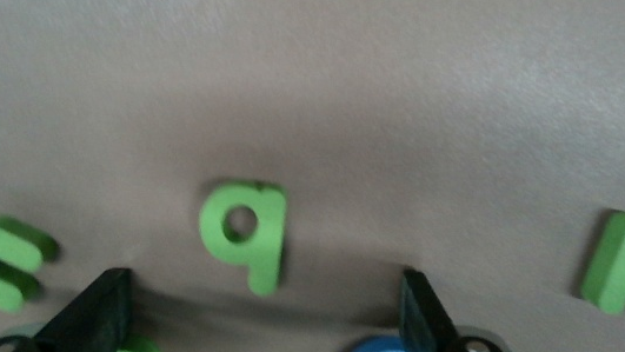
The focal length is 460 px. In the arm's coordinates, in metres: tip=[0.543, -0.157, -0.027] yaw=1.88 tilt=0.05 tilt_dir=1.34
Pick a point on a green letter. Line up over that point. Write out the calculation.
Green letter: at (245, 230)
Spot straight below the gripper: (265, 293)
Offset right in the picture ≈ -0.005 m
Offset up in the picture ≈ 0.031 m
Picture right, in the arm's axes = (cos(yaw), sin(yaw)) = (cos(1.88), sin(1.88)) = (-0.304, 0.953)
Picture up, in the arm's axes = (-sin(yaw), cos(yaw)) = (-0.953, -0.304)
Move = offset right × picture right + offset up × picture up = -0.005 × (-0.304, 0.953) + 0.031 × (-0.953, -0.304) = (-0.028, -0.014) m
Goal = tip + move = (0.543, -0.157) + (-0.028, -0.014) = (0.515, -0.171) m
Distance to move = √((-0.028)² + (-0.014)²) = 0.031 m
Lined up before moving (within 0.02 m)? 0.031 ≥ 0.02, so no
